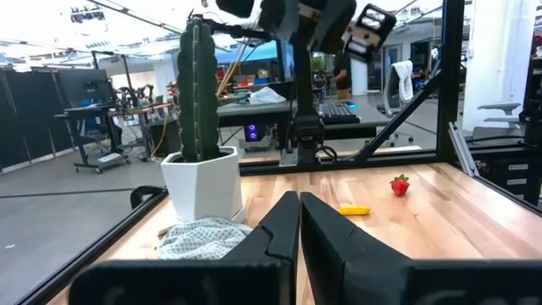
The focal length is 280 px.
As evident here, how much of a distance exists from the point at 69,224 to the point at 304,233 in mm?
2699

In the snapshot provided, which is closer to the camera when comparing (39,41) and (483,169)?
(483,169)

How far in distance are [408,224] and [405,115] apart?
0.355 meters

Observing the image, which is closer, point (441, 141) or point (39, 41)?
point (441, 141)

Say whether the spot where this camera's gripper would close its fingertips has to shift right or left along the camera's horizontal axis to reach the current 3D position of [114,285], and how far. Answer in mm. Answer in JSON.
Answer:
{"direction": "left", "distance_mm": 31}

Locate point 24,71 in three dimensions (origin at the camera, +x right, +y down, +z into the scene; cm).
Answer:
(-316.1, -106.0, 344.0)

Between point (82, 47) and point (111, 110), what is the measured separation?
1461 millimetres

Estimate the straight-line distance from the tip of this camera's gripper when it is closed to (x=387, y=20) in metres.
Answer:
0.259

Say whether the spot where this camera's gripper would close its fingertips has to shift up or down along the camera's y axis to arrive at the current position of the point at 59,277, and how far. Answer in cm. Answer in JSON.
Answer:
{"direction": "down", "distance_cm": 14.8}

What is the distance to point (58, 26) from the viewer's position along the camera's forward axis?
3929mm

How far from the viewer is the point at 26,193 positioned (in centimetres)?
291.0

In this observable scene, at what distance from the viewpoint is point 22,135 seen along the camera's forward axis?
3.514 m

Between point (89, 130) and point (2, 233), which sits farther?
point (89, 130)

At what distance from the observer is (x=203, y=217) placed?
1.506 ft

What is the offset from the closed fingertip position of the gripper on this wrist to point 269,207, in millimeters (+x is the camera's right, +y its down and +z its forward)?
(-18, 88, 460)

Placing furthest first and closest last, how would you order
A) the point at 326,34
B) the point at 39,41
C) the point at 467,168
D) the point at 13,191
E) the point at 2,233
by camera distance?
the point at 39,41 > the point at 13,191 > the point at 2,233 > the point at 467,168 > the point at 326,34

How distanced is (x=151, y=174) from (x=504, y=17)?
4.253 metres

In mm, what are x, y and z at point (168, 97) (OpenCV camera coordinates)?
(-1707, -930, 4428)

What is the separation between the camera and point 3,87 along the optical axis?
3312 mm

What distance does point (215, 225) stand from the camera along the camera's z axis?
1.393 ft

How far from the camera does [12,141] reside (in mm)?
3439

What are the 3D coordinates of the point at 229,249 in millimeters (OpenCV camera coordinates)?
(-59, 125, 365)

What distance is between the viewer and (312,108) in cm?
71.3

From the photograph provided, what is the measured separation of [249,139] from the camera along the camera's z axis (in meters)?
3.433

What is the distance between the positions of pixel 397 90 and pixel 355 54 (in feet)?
11.083

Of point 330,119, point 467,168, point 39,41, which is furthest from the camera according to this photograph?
point 39,41

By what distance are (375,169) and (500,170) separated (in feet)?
1.072
